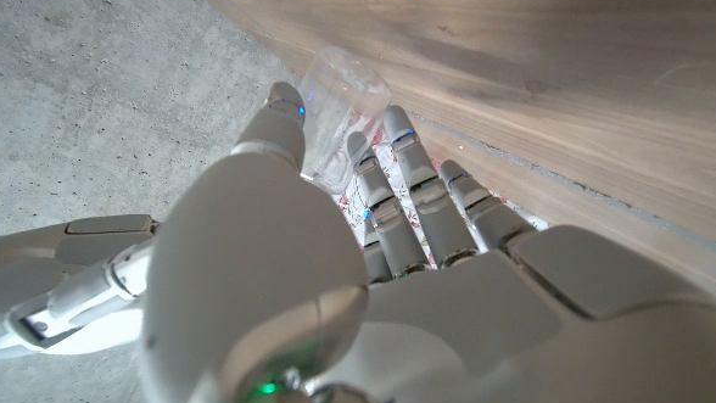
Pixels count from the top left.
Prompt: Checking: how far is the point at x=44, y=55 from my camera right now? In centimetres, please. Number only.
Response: 49.9

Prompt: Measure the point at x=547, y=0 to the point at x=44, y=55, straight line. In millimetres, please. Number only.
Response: 774

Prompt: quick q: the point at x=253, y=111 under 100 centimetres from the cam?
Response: yes

